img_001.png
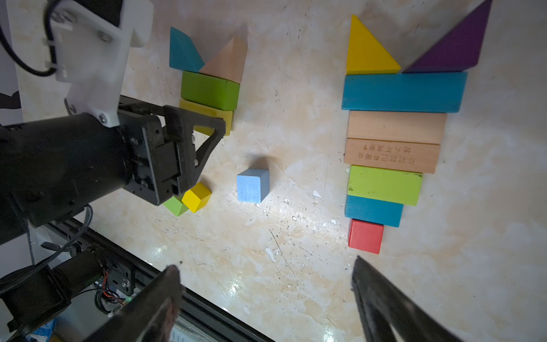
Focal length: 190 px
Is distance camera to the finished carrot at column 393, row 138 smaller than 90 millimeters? no
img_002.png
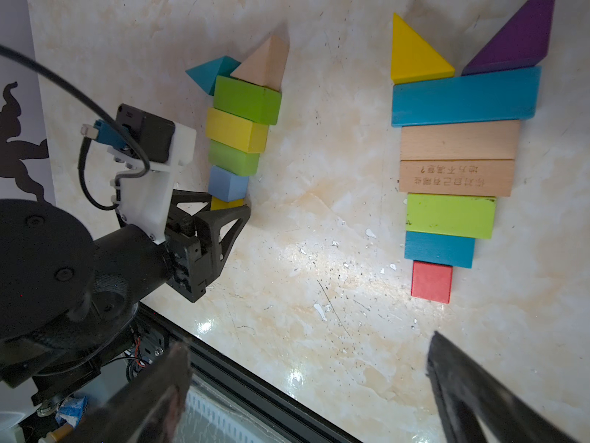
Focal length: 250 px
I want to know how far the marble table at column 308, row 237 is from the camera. 271 millimeters
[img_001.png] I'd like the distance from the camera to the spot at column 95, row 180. 127 millimeters
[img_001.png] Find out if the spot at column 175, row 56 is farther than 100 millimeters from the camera yes
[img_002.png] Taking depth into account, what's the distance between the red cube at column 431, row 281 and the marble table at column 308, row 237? 125 millimeters
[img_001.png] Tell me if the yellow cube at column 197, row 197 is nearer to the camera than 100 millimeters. no
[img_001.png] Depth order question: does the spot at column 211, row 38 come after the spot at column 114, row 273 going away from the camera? no
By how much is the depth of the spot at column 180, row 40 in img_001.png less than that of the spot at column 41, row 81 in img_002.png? 255 millimeters
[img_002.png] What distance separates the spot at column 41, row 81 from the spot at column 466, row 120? 682 millimeters
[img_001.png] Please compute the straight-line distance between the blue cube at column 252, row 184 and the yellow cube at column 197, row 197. 89 millimeters
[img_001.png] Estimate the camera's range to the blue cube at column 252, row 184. 220 millimeters
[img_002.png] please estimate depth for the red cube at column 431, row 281 204 millimeters
